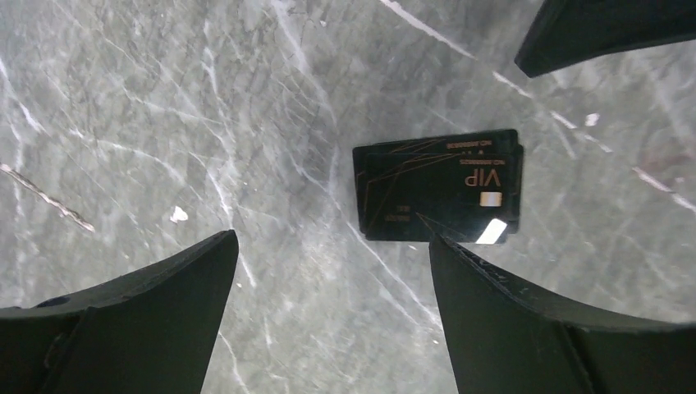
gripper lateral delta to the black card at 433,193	right 2 inches
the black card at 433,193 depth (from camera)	8 inches
